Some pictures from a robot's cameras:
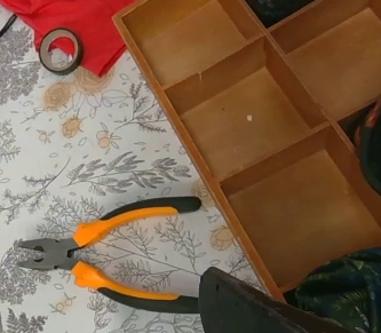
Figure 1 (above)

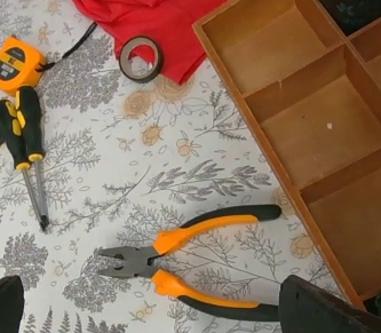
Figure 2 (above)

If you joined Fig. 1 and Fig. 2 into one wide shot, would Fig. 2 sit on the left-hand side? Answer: yes
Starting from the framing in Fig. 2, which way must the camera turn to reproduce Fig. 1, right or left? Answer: right
